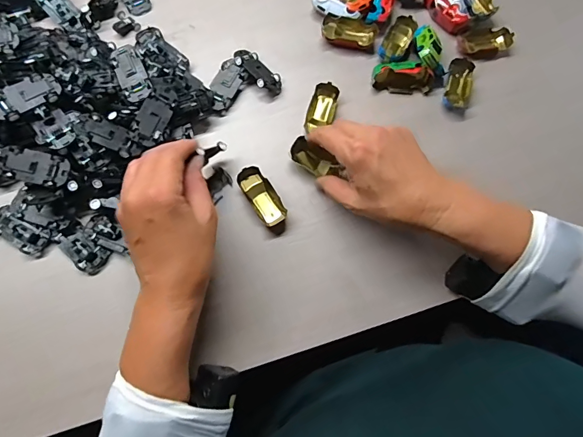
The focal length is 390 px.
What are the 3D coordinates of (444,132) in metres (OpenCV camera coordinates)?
(0.173, -0.100, 0.444)

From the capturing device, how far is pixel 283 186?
412 millimetres

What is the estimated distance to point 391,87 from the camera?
17.60 inches

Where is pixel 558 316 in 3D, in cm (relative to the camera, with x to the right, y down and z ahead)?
(22.8, 8.1, 35.9)

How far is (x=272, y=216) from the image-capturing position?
1.324 ft

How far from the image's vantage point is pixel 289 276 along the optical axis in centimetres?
40.0

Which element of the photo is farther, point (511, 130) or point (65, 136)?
point (511, 130)

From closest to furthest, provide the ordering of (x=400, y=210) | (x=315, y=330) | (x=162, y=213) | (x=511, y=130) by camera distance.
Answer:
(x=162, y=213), (x=400, y=210), (x=315, y=330), (x=511, y=130)

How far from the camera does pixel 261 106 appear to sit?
1.423ft

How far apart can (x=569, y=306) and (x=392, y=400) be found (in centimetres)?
19.2

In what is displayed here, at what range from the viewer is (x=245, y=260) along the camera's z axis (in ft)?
1.299

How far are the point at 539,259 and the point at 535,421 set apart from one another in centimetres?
14.6

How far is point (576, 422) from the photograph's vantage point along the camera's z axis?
0.724 ft

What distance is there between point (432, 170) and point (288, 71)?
20.8 centimetres

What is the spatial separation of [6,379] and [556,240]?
1.998 feet

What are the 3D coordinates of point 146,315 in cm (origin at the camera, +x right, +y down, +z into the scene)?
(-11.1, 7.2, 30.6)

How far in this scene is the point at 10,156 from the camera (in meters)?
0.345

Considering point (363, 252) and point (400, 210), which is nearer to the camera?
point (400, 210)

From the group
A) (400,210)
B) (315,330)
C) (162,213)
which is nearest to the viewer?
(162,213)

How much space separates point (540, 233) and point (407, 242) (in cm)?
11.2

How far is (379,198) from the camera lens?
33.8 cm

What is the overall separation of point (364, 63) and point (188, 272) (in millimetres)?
323

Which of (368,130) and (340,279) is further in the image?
(340,279)
